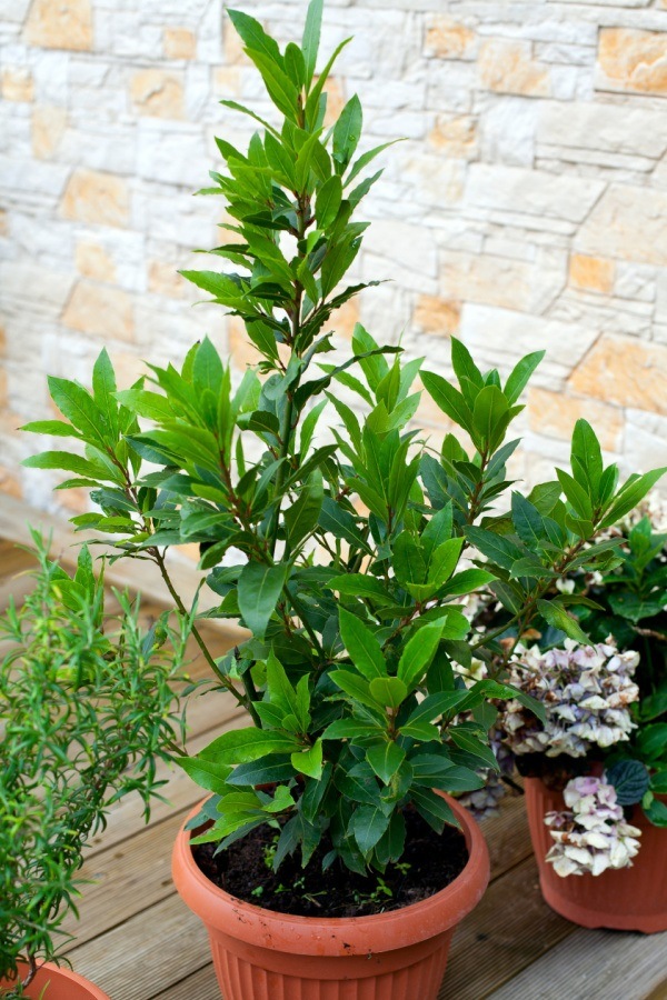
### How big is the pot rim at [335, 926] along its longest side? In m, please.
0.3 metres

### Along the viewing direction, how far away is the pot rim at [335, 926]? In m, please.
1.6 metres

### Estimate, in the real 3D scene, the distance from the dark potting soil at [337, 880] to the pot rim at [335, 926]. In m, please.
0.1 metres

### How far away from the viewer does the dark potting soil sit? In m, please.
1.7 metres

